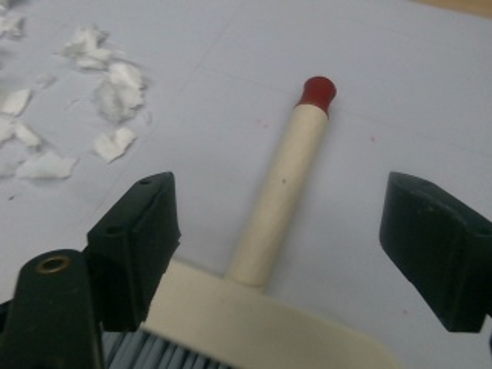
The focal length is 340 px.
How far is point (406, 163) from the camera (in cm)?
21.2
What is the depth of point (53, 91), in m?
0.23
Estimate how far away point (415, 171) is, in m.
0.21
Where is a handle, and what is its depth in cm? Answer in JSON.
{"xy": [271, 217], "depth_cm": 18.3}
